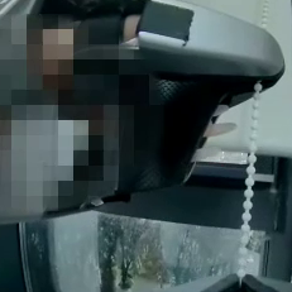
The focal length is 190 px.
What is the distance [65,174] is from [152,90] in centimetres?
6.6

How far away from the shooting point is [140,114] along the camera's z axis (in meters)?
0.124

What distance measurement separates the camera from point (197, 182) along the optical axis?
0.896 ft

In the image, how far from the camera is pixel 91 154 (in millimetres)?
113

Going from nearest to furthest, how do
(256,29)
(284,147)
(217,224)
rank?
(256,29), (284,147), (217,224)

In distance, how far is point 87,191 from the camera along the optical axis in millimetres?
118

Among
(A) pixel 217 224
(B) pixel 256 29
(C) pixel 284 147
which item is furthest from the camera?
(A) pixel 217 224

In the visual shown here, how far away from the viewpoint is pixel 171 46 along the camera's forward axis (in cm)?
10.1

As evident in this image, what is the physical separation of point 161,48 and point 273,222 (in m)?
0.250

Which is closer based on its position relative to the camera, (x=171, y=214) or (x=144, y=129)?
(x=144, y=129)

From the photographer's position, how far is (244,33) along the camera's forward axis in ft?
0.325

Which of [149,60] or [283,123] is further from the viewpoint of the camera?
[283,123]

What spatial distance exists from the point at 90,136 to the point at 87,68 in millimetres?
37

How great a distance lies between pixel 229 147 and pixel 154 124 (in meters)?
0.124

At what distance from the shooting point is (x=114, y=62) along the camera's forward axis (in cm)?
11.1

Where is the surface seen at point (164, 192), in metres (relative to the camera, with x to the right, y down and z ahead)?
(0.026, 0.071, 0.296)

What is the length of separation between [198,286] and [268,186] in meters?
0.220

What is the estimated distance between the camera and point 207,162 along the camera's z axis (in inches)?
10.74

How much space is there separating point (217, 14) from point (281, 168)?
0.210 m

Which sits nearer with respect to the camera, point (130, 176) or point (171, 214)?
point (130, 176)

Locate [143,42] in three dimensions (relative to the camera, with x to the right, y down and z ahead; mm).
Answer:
(-4, -53, 101)

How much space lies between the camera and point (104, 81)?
0.391 feet

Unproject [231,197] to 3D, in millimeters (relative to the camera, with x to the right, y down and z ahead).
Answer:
(117, 73, 246)
